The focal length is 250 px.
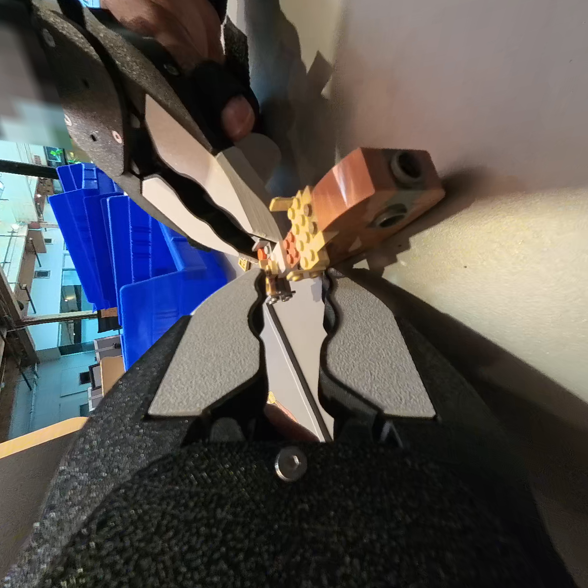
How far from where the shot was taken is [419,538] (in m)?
0.04

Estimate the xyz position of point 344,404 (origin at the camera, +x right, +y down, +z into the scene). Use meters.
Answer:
(0.014, 0.030, 0.068)

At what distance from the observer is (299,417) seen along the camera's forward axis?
0.622ft

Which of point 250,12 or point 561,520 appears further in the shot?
point 250,12

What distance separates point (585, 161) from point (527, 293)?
0.127 ft

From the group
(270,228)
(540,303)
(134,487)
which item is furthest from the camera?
(270,228)

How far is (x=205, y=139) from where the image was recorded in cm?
11.6

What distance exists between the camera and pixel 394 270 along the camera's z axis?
11.9 cm

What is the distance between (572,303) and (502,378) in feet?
0.10

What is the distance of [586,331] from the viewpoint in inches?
2.84

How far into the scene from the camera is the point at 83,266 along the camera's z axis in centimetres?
54.1

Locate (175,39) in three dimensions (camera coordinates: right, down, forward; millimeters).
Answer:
(-61, -131, 130)

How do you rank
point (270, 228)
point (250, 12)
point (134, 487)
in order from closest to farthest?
point (134, 487) < point (270, 228) < point (250, 12)

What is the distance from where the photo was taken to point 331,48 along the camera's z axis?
0.14 metres

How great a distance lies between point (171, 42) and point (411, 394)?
192mm

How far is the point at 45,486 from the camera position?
0.39m

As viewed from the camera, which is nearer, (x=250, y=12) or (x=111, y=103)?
(x=111, y=103)

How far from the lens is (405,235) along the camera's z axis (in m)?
0.11

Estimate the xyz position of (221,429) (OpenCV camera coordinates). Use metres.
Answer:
(-0.017, 0.031, 0.058)

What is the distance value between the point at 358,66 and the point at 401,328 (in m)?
0.13

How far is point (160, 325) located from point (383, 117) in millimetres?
269

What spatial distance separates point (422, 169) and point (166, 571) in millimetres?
114

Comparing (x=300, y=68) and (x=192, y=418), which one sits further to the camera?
(x=300, y=68)
